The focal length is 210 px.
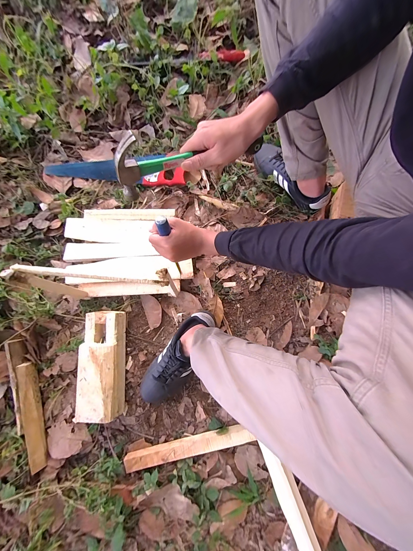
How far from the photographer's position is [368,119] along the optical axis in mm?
365

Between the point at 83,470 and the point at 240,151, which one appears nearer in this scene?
the point at 240,151

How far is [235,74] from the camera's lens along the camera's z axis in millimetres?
666

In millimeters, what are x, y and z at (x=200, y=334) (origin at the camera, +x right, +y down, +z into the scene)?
(-11, 130, 471)

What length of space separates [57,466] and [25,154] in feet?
3.129

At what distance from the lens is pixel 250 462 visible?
1.727 ft

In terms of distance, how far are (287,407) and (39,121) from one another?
3.473 ft

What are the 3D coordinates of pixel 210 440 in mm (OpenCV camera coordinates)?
(13, 410, 523)

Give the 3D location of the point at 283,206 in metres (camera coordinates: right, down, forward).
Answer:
(0.239, -0.210, 0.639)

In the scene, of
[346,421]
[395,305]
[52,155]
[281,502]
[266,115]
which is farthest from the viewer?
[52,155]

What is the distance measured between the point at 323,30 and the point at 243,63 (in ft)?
1.701

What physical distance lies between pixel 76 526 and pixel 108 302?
1.762ft

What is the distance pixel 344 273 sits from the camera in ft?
0.934

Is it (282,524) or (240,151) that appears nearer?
(240,151)

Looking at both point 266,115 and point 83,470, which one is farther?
point 83,470

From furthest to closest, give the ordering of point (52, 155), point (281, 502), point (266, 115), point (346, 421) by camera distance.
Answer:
point (52, 155)
point (281, 502)
point (266, 115)
point (346, 421)

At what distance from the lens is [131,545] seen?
0.511 m

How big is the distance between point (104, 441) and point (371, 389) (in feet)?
2.192

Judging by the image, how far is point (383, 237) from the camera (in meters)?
0.230

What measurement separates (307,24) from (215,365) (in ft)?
1.834

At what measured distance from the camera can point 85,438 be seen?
22.35 inches

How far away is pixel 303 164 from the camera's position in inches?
19.82

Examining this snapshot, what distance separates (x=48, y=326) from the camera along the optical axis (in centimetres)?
61.3
